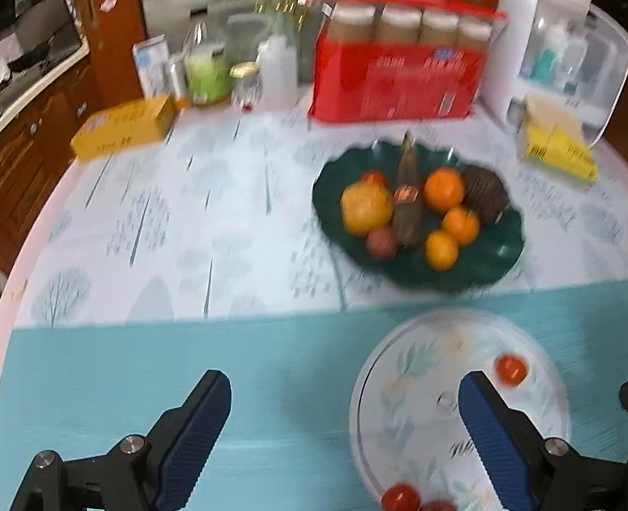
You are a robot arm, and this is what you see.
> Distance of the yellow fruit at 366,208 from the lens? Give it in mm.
321 mm
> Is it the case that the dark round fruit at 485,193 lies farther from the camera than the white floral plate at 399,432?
Yes
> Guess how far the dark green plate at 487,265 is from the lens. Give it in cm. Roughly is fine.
31 cm
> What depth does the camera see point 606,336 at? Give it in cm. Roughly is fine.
27 cm
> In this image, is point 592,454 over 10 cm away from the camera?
Yes
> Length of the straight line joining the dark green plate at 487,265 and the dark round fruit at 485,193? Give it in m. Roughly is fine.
0.08 m
